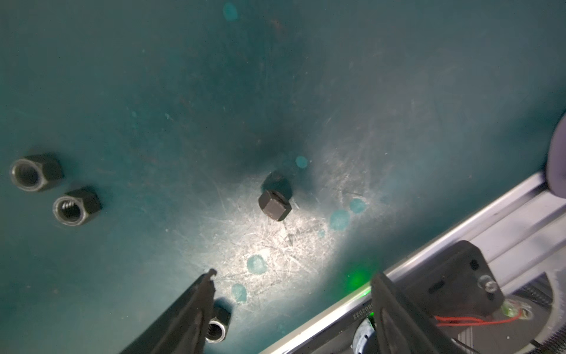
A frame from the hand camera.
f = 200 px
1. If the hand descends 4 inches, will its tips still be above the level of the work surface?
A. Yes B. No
B. No
